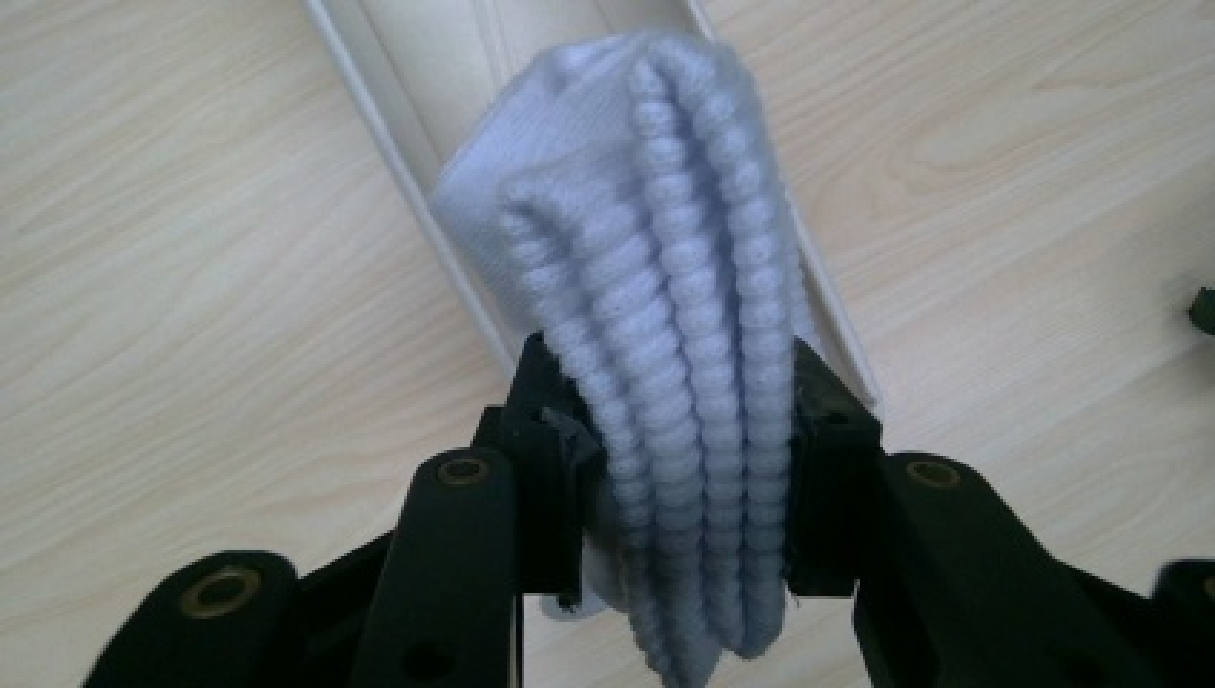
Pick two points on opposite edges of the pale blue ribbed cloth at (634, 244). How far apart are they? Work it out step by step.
Real size ≈ 8.9 cm
Edges: (551, 51), (784, 591)
Size in the image = √((784 − 551)² + (591 − 51)²) = 588 px
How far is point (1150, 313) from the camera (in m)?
0.30
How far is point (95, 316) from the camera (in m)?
0.28
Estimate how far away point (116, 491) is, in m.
0.29
